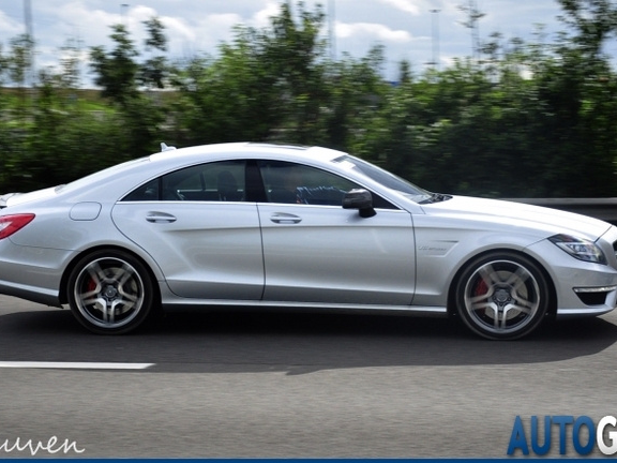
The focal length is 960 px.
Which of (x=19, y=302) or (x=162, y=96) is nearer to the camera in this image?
(x=19, y=302)

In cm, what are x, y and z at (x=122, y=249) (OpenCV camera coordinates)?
(-143, 14, 740)

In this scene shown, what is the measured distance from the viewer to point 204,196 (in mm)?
7477

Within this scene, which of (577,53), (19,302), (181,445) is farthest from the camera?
(577,53)

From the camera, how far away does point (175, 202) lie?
7469mm

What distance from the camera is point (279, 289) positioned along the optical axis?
7.26m

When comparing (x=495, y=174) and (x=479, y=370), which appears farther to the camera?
(x=495, y=174)

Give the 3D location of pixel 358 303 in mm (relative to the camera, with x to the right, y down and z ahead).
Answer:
(373, 542, 7223)

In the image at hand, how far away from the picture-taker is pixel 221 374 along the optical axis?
6.34 metres

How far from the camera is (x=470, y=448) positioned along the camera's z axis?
4.88 metres

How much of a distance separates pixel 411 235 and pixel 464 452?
2.55 metres

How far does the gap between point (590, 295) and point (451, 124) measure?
7.62 meters

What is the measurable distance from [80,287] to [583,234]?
12.6 ft

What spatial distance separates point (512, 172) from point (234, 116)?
4.34m

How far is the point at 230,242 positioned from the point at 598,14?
30.5ft

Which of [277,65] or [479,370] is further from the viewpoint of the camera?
[277,65]

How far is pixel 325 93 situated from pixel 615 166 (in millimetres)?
4551

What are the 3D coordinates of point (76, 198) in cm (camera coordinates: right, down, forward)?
(-181, -25, 752)

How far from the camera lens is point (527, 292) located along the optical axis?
710cm

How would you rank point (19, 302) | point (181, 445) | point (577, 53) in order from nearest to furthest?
1. point (181, 445)
2. point (19, 302)
3. point (577, 53)

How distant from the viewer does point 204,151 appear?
763cm

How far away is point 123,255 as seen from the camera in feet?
24.2

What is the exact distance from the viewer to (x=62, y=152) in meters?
15.5
